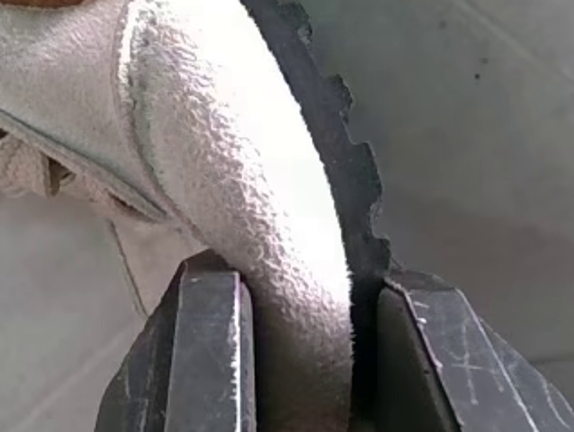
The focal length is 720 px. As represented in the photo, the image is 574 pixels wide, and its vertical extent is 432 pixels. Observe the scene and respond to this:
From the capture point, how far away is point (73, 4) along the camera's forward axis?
0.287 ft

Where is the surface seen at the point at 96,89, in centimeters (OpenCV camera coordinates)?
(-2.3, -1.5, 8.5)

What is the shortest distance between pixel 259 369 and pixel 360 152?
0.032 m

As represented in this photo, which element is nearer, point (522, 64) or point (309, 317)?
point (309, 317)

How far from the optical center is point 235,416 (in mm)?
63

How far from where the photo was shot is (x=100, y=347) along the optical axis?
0.161 metres

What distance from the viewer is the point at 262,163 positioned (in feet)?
0.266

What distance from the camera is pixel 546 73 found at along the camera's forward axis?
0.381ft

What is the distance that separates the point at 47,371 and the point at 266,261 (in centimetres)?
9.6

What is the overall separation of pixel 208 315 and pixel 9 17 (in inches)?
1.83

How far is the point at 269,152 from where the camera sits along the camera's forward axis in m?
0.082

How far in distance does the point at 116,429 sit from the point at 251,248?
26 mm

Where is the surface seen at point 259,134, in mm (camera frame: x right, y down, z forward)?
(-3, -9, 82)

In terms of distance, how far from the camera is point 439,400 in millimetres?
69

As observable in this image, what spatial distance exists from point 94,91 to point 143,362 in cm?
3.4

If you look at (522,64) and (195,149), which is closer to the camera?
(195,149)

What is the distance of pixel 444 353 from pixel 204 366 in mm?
25

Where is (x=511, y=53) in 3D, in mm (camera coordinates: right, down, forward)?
(36, -26, 118)

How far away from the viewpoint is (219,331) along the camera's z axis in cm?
7.3

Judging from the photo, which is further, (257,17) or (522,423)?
(257,17)

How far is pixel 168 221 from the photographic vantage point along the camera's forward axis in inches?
3.62
